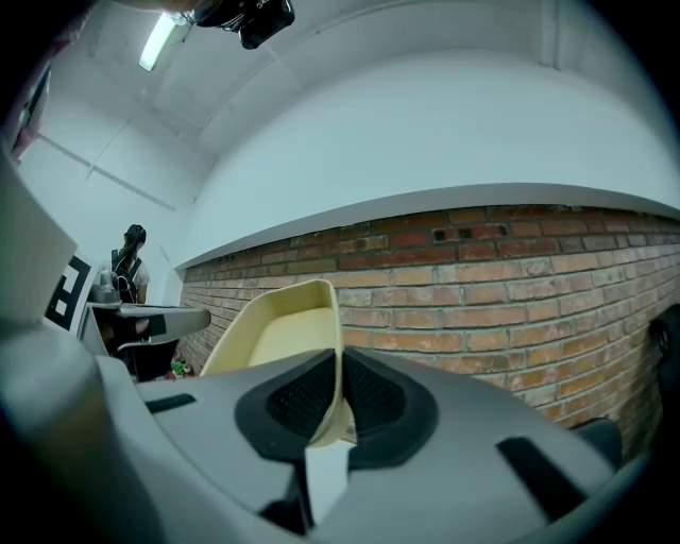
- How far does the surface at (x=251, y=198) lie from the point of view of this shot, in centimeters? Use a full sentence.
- In this image, the depth of the surface at (x=251, y=198) is roughly 68.3 centimeters.
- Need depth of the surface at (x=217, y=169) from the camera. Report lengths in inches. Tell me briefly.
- The surface at (x=217, y=169) sits 58.8 inches from the camera.
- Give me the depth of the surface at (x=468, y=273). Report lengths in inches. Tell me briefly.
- The surface at (x=468, y=273) sits 13.7 inches from the camera.
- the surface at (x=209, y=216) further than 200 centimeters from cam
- no
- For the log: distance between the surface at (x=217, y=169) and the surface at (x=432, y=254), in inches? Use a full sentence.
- A straight line from the surface at (x=217, y=169) to the surface at (x=432, y=254) would be 94.6 inches long.
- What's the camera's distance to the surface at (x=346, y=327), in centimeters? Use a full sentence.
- Seen from the camera, the surface at (x=346, y=327) lies at a depth of 45.3 centimeters.
